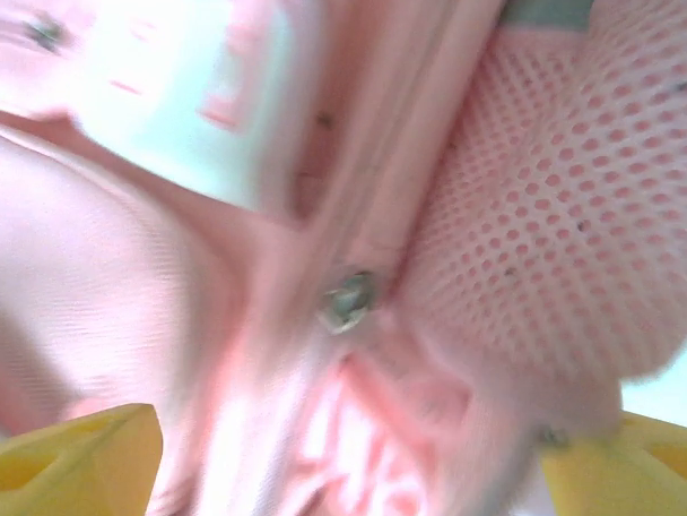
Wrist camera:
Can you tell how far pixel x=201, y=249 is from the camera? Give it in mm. About 133 mm.
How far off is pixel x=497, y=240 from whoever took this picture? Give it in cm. About 8.4 cm.
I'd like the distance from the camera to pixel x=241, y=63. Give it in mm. About 108 mm.
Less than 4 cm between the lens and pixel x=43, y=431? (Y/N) N.
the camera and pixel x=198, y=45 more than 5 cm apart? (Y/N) Y.
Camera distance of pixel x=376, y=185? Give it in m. About 0.099 m.
